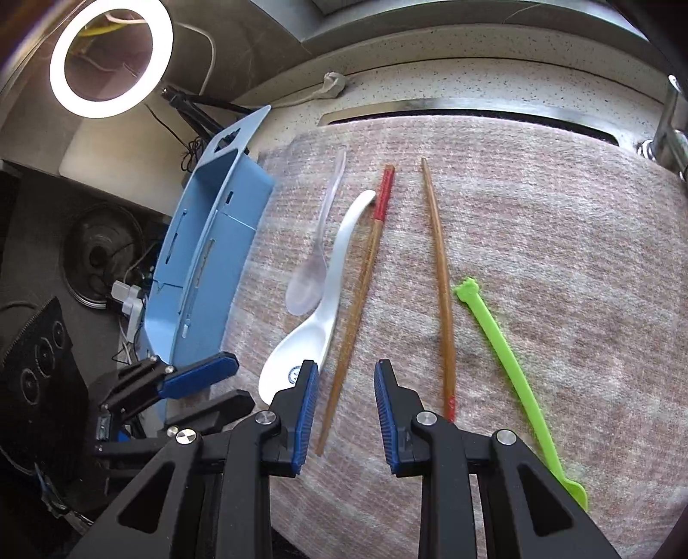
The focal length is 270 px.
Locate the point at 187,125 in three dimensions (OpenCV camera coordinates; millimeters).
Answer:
(-343, -374, 408)

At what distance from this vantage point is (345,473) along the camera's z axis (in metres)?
0.159

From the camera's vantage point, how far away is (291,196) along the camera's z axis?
0.798ft

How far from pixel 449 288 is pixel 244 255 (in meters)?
0.218

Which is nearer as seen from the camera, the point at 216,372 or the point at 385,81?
the point at 216,372

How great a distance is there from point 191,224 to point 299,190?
0.224 metres

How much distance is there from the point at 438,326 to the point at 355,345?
0.189 feet

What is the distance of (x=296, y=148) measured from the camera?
259 mm

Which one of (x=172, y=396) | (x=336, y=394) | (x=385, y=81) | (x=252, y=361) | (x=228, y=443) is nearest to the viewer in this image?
(x=228, y=443)

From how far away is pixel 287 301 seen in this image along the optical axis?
0.219 m

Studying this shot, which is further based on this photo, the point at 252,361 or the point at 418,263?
the point at 252,361

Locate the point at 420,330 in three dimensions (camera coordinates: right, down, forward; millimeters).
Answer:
(44, 19, 153)

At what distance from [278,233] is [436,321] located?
167 mm

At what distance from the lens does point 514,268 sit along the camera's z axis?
0.126m

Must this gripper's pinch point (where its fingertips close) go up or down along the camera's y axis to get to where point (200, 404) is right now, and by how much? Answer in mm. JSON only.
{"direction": "down", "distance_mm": 20}

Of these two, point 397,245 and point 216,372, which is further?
point 397,245

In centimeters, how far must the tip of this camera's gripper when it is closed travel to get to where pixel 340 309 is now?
6.6

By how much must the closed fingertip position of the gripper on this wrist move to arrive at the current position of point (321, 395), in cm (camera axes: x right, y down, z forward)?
(-1.9, 3.3, 5.4)

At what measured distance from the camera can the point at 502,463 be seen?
5.4 centimetres

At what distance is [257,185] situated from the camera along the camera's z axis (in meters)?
0.262

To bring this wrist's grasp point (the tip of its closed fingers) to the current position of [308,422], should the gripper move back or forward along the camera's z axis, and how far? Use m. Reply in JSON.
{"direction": "back", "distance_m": 0.046}

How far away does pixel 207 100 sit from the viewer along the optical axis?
0.326 meters

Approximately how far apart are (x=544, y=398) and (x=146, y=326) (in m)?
0.466

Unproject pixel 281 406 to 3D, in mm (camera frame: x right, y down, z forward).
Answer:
(-22, 37, 85)

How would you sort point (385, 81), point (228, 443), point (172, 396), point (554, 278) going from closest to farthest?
point (228, 443) < point (554, 278) < point (172, 396) < point (385, 81)

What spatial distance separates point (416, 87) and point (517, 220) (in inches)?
8.82

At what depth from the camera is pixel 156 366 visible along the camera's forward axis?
0.491 ft
